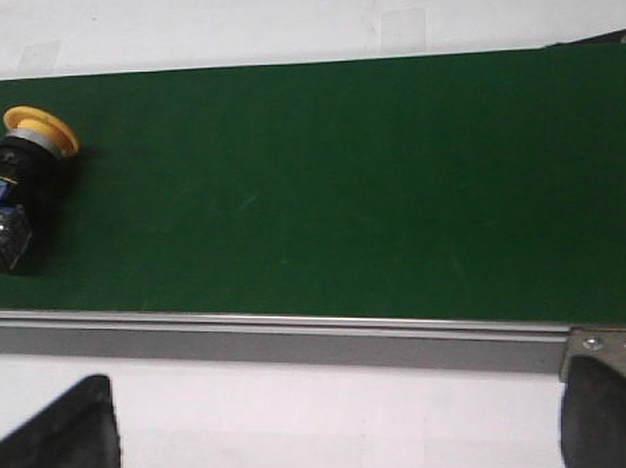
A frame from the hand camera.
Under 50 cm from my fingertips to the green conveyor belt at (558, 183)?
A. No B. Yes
B
